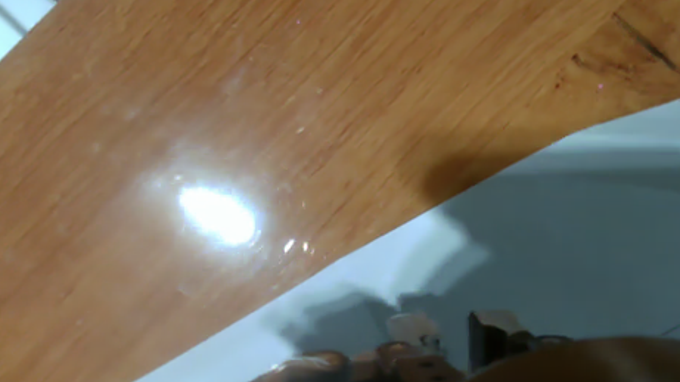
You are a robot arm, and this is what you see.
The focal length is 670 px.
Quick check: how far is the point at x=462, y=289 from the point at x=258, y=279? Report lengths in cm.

8.0 cm

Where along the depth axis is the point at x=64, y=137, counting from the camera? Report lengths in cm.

26.3 cm

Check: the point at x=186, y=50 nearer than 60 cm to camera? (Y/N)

Y

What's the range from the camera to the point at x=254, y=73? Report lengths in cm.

26.4 cm

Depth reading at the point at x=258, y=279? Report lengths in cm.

26.4 cm

